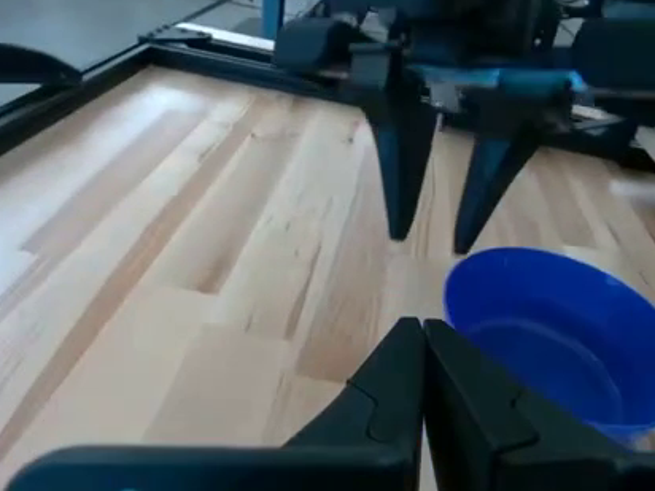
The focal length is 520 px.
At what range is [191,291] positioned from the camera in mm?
287

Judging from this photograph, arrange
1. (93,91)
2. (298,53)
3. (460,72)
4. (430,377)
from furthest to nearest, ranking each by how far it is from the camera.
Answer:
(93,91), (298,53), (460,72), (430,377)

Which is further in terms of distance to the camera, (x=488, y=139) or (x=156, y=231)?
(x=156, y=231)

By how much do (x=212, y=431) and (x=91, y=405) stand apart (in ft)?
0.168

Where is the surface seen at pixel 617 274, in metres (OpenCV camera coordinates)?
(0.211, 0.021, 0.353)

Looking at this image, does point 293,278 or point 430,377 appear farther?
point 293,278

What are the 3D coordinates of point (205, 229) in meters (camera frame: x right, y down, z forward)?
(-0.076, -0.010, 0.336)

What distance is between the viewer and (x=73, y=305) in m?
0.269

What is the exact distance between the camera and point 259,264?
0.314 meters

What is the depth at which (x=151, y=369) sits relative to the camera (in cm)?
24.1

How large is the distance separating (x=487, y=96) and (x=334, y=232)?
0.168m

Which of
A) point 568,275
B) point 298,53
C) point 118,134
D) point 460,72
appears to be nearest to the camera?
point 460,72

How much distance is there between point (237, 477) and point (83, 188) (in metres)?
0.363

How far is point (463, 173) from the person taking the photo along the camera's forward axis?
45.6cm

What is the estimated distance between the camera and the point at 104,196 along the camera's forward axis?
35.3 centimetres

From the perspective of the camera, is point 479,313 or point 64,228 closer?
point 479,313

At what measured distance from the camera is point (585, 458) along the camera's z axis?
40 mm

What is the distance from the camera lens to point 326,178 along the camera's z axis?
1.353 feet

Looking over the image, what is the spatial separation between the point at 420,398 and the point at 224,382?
0.184 meters

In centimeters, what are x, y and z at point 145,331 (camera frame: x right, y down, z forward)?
(-8.8, 4.2, 26.0)

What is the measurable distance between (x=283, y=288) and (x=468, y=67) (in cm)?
15.6

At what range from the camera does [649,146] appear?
0.482 metres

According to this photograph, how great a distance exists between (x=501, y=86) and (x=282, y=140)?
0.938ft
